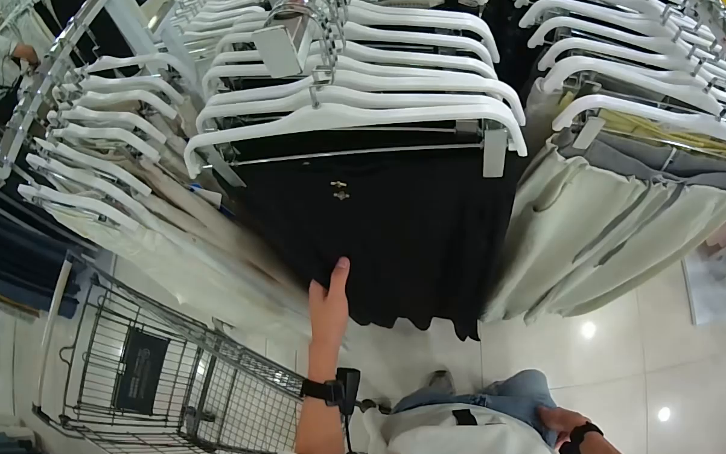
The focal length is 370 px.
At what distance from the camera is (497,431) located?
0.398m

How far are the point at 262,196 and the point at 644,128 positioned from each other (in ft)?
1.543

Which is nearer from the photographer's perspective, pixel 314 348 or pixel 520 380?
pixel 314 348

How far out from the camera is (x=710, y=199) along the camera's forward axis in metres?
0.348

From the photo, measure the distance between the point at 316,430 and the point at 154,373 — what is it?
78.0cm

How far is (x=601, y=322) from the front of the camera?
1.278 metres

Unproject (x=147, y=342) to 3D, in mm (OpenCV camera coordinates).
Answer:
(-642, 324, 915)

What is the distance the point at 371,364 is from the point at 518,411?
2.840ft

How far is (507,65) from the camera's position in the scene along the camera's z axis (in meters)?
0.543

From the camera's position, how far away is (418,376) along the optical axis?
1370mm

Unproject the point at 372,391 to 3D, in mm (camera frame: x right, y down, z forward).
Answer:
(20, 636, 1350)

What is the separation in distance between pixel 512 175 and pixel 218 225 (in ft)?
1.418

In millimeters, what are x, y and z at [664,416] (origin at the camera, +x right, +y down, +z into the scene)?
(1223, 810, 1013)

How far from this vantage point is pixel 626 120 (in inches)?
13.57

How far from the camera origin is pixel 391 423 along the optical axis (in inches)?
22.63

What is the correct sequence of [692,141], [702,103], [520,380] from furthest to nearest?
1. [520,380]
2. [692,141]
3. [702,103]

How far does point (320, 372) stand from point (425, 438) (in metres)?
0.161

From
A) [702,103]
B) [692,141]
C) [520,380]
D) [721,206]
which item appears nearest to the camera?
[702,103]

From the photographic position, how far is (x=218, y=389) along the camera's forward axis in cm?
105.3

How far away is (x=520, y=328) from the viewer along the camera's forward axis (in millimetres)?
1307

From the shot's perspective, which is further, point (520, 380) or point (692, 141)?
point (520, 380)

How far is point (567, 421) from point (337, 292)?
481mm
